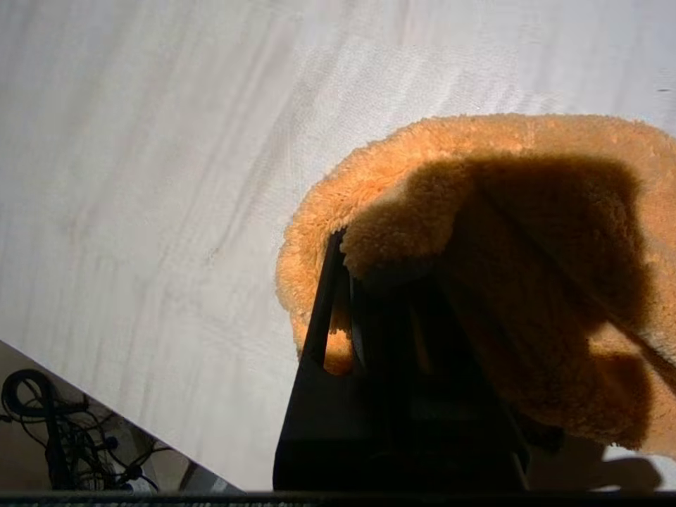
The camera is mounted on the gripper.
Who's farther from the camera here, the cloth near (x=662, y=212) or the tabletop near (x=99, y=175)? tabletop
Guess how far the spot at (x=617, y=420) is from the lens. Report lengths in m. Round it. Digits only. 0.14
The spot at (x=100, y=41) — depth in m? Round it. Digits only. 0.21
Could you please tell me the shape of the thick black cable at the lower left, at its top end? A curved loop
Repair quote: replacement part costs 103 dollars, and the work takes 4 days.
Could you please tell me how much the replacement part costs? 103 dollars
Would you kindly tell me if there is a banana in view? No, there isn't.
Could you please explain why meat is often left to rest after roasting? Resting lets the juices settle back through the meat, so fewer run out when it is carved.
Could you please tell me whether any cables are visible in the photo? Yes, there are some dark cables in the lower-left corner.
